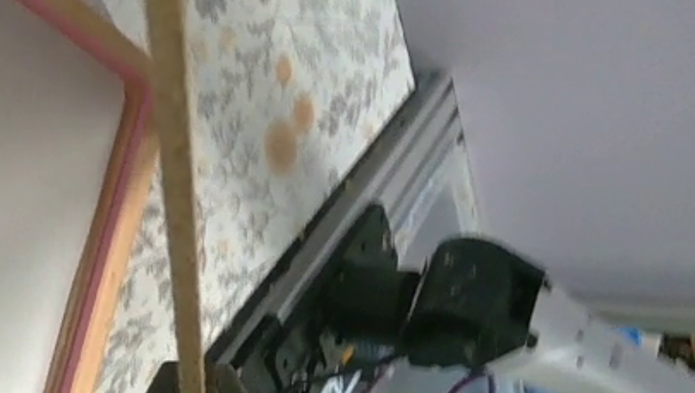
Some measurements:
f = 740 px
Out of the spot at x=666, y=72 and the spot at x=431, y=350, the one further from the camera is the spot at x=666, y=72.
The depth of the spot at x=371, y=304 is 0.552 metres.
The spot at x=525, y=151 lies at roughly 0.831 metres from the camera.
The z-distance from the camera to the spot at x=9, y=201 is 0.331 metres.
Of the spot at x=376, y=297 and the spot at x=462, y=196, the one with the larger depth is the spot at x=462, y=196.
